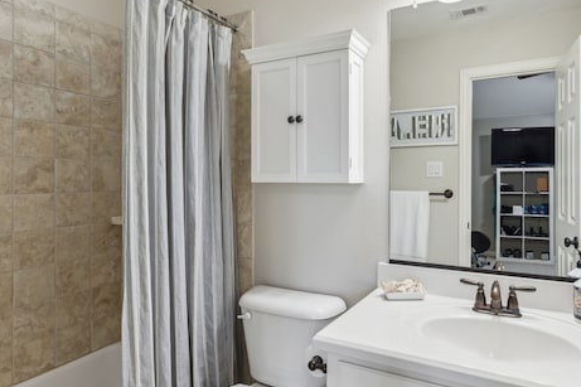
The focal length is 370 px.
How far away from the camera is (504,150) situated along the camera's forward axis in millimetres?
1266

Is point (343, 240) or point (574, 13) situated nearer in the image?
point (574, 13)

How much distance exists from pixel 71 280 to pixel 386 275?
59.0 inches

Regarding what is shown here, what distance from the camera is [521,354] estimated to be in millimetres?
1064

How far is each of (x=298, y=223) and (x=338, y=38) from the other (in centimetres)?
81

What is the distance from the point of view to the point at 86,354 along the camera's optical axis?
6.42 feet

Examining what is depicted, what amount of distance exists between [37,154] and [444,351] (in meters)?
1.82

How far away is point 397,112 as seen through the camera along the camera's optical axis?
1.47 metres

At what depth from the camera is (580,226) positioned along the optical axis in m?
1.13

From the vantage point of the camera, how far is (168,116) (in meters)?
1.47

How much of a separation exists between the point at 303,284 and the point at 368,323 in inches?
24.4

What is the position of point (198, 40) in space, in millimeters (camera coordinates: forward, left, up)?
(1580, 372, 630)

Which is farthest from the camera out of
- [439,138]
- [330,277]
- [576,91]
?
[330,277]

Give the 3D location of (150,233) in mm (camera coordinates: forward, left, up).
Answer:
(1402, 497, -145)

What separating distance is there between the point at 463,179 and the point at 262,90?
929mm

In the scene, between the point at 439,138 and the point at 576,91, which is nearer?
the point at 576,91

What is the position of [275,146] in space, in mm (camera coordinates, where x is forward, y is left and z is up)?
(1642, 59, 205)

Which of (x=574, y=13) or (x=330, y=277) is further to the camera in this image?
(x=330, y=277)

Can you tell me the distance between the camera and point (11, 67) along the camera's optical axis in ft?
5.51

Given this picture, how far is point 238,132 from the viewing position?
190 cm

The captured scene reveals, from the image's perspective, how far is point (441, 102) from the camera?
1386 mm

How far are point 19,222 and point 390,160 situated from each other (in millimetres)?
1594

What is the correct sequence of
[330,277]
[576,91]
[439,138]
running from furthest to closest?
[330,277] > [439,138] > [576,91]
